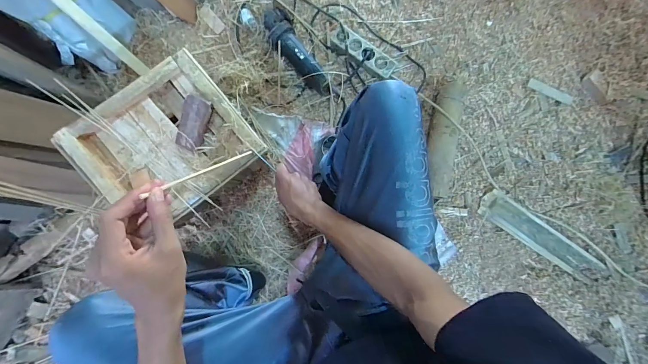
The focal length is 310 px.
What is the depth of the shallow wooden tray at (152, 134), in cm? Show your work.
Edges: (96, 192), (223, 93)
Physical size ≈ 31.4 cm
Size in pixels = √((223 − 96)² + (192 − 93)²) = 161 px
Distance from the camera = focal length × physical size ÷ size in pixels = 310 × 31.4 ÷ 161 = 60.5 cm
